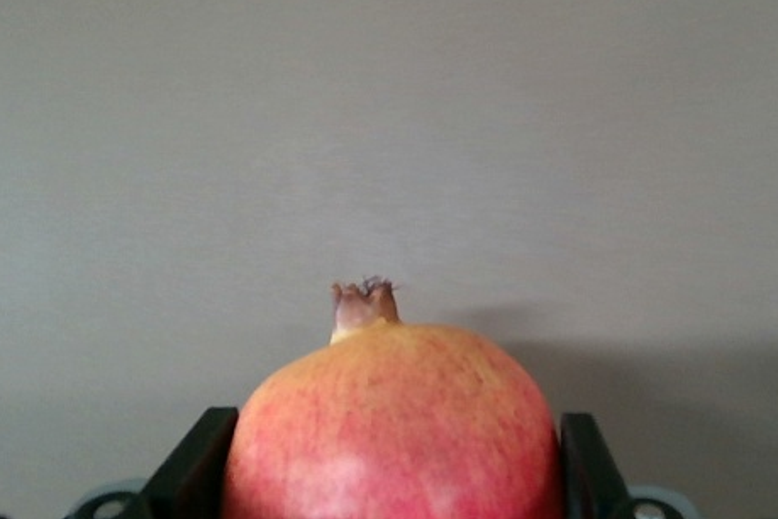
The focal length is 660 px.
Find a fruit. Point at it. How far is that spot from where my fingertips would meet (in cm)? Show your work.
Where the fingertips would meet: pixel (405, 435), depth ≈ 16.4 cm
Fruit: pixel (394, 468), depth ≈ 11.4 cm
Ahead = object depth - fingertip depth = 11.4 - 16.4 = -5.0 cm
Right of the fingertips ≈ 0.1 cm
Down from the fingertips ≈ -1.2 cm
Distance = √(ahead² + right² + down²) = √((-5.0)² + 0.1² + (-1.2)²) = 5.1 cm
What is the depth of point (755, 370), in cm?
20.0
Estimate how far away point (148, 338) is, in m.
0.248
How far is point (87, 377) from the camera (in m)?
0.251
